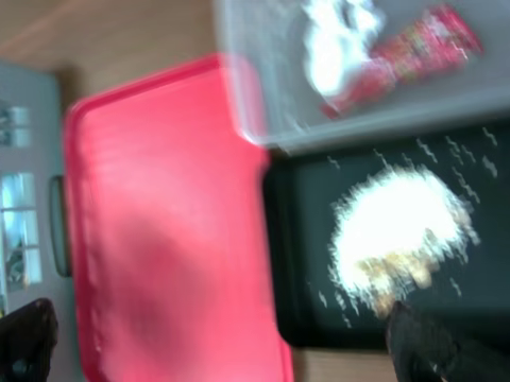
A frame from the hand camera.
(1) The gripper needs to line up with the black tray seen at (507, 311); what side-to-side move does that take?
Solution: 23.3cm to the right.
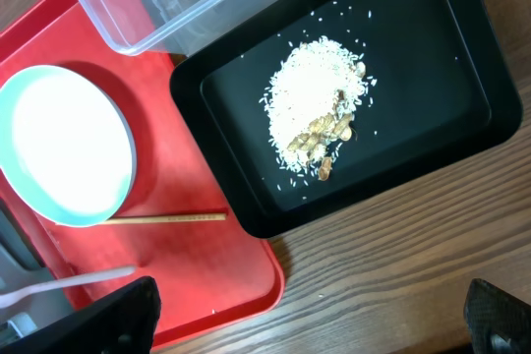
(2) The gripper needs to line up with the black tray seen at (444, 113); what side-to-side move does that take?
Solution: 12.2cm to the right.
